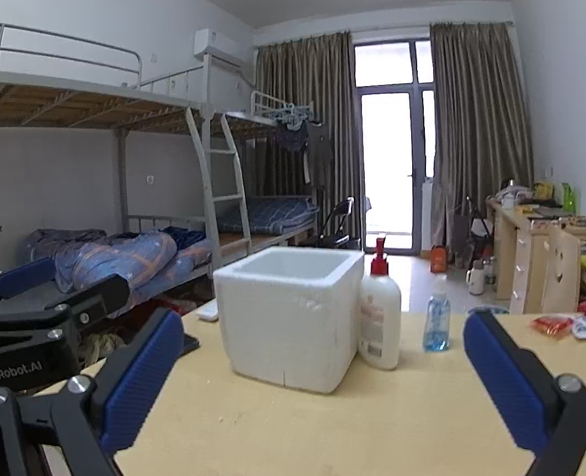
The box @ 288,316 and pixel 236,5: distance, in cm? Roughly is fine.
399 cm.
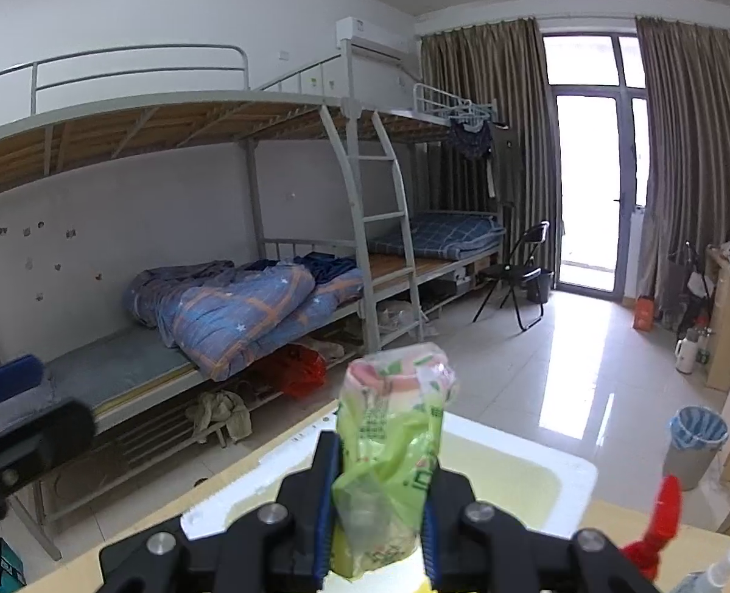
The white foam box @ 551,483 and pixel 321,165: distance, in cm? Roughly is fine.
288 cm.
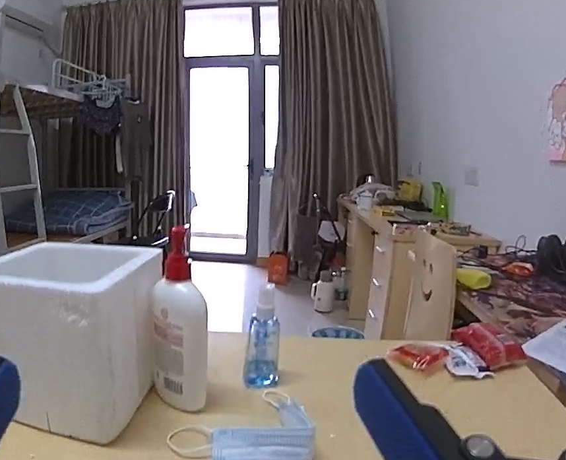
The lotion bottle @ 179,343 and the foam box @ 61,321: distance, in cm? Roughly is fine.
12 cm.
